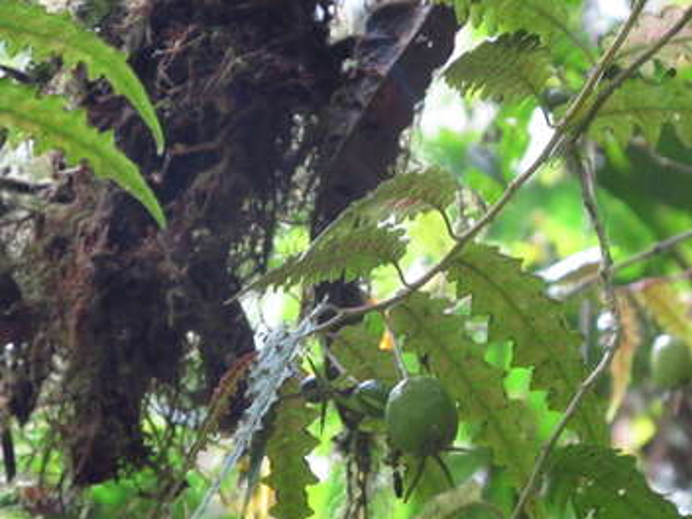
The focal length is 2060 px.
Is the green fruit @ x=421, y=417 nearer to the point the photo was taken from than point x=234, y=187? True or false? true
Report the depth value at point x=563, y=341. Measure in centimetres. Relative to the camera, point x=563, y=341 sits at a depth of 57 cm.
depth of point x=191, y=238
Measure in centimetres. Looking through the camera, point x=191, y=238 is about 62 cm away.
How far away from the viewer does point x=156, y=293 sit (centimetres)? The range from the camera to point x=156, y=293 is 62 cm.
